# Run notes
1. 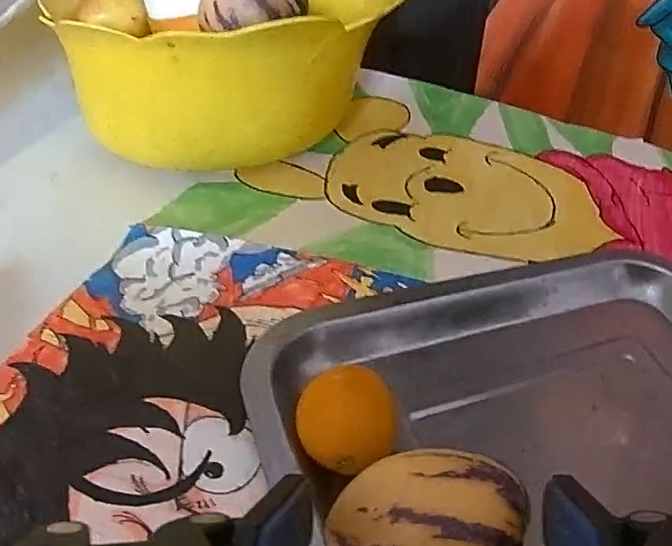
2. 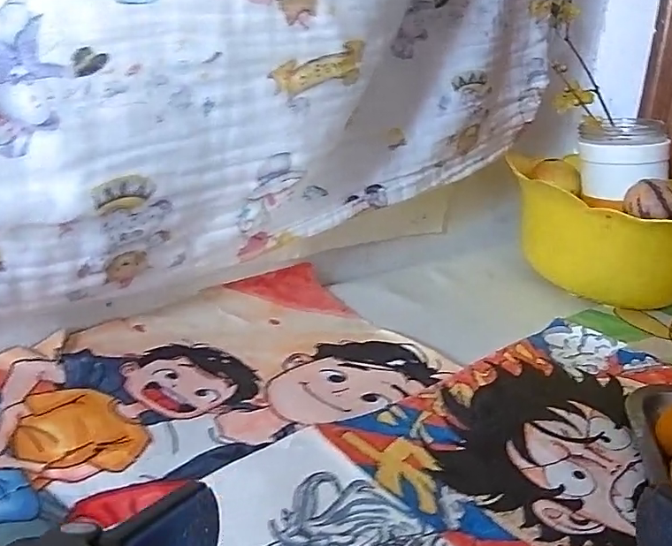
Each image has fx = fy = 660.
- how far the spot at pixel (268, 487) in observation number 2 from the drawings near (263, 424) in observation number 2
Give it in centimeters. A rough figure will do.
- Around 6 centimetres, point to point.
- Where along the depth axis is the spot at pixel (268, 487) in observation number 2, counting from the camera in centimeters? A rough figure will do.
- Somewhere near 29 centimetres.
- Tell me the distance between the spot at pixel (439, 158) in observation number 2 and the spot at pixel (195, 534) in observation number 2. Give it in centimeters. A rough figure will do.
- They're about 44 centimetres apart.
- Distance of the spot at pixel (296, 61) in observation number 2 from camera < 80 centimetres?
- Yes.
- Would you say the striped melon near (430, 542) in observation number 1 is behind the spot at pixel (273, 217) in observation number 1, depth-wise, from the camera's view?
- No.
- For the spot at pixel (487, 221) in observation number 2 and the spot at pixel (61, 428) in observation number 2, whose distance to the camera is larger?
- Probably the spot at pixel (487, 221) in observation number 2.
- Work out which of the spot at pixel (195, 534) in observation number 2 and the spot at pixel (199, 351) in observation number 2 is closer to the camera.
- the spot at pixel (195, 534) in observation number 2
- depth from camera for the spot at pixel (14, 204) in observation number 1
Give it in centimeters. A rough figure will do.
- It's about 35 centimetres away.
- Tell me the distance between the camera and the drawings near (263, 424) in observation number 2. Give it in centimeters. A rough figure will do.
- The drawings near (263, 424) in observation number 2 sits about 34 centimetres away.
